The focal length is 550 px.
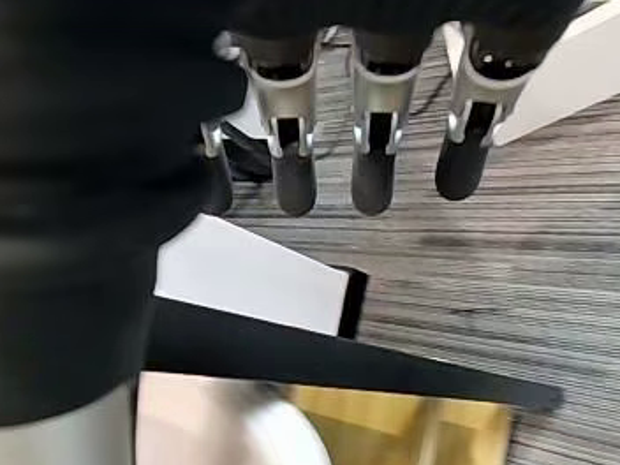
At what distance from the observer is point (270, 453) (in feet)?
0.617

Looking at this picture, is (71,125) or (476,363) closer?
(71,125)

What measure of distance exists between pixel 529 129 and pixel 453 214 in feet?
0.390

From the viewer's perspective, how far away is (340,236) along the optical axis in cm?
77.5

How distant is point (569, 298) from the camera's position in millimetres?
605

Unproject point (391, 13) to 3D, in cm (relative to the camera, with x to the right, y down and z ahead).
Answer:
(0.9, -2.5, 6.9)

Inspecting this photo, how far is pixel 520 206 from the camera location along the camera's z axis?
0.662 meters

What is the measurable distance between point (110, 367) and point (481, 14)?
5.9 cm

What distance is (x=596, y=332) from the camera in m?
0.582

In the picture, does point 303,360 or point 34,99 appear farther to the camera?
point 303,360

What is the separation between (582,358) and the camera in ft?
1.904

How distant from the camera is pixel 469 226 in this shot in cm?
68.4

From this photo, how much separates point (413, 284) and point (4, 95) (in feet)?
2.216

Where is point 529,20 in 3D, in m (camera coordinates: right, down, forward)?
(0.025, -0.024, 0.072)

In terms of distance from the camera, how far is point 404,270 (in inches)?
27.92

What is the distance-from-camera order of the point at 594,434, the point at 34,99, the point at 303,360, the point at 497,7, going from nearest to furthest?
the point at 34,99, the point at 497,7, the point at 303,360, the point at 594,434

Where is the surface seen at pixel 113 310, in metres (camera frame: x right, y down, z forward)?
(-0.022, 0.009, 0.060)

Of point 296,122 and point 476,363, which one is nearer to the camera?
point 296,122

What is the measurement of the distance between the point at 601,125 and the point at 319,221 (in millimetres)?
348

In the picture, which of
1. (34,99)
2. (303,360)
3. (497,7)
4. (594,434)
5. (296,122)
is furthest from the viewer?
(594,434)

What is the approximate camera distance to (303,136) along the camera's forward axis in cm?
16.4
